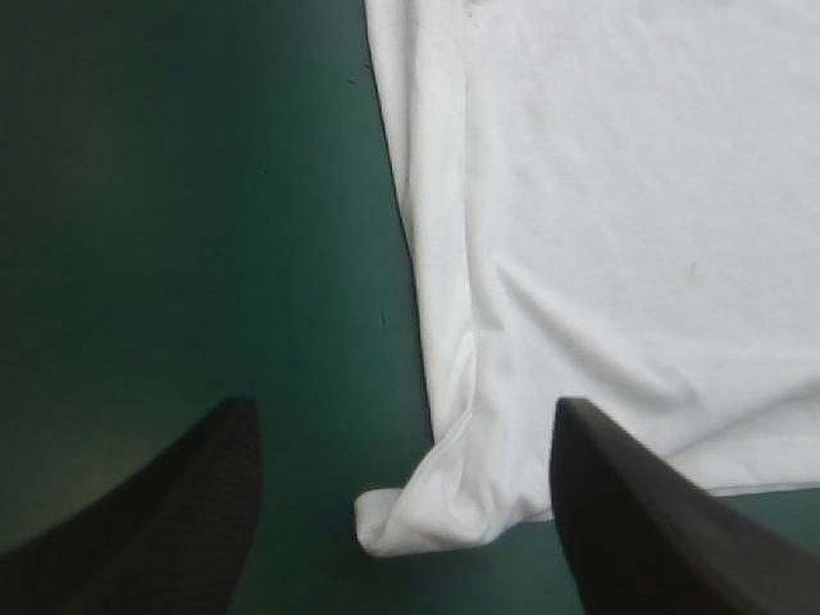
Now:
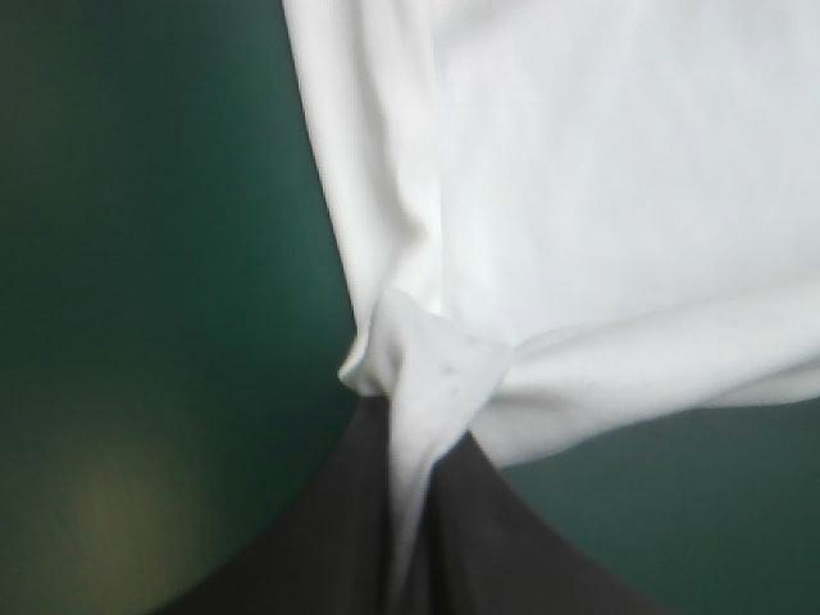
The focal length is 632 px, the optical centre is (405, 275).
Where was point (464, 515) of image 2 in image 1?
on the gripper
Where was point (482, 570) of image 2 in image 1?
on the gripper
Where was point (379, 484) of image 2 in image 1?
on the gripper
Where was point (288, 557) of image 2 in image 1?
on the gripper
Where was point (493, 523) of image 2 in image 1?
on the gripper
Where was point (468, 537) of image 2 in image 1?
on the gripper
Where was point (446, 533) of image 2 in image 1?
on the gripper
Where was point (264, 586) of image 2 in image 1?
on the gripper
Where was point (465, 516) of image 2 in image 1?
on the gripper
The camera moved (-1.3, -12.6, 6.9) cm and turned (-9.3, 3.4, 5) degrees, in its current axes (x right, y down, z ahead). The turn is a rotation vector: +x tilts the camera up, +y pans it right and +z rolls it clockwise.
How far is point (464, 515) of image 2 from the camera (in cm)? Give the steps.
Match in image 1: it moves with the camera, so can't triangulate
Depth by eye ≈ 7.8 cm
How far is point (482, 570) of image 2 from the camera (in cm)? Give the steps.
Match in image 1: it moves with the camera, so can't triangulate
Depth by eye ≈ 6.5 cm
